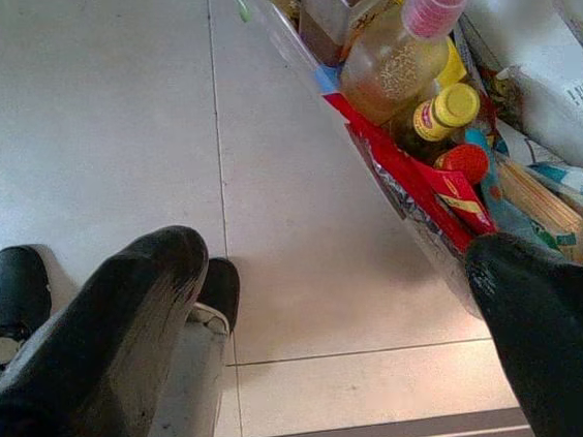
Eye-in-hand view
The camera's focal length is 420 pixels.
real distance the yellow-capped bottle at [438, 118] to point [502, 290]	249 millimeters
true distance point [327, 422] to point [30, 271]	495 millimeters
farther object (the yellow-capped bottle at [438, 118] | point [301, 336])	point [301, 336]
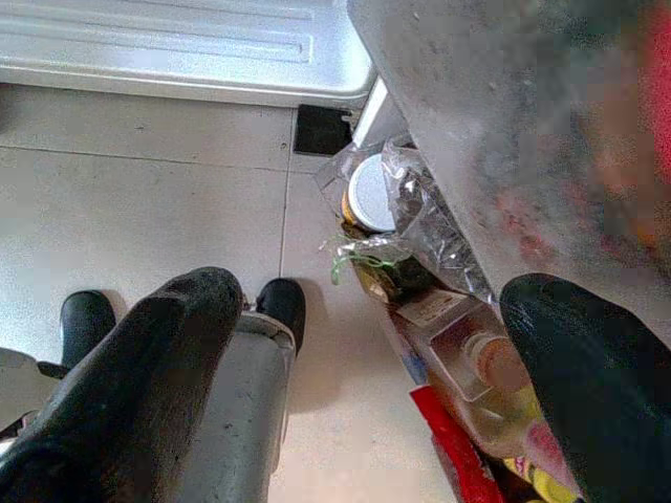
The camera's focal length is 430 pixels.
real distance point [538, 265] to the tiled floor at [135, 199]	590 millimeters
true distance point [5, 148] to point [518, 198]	692 millimeters
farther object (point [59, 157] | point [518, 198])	point [59, 157]
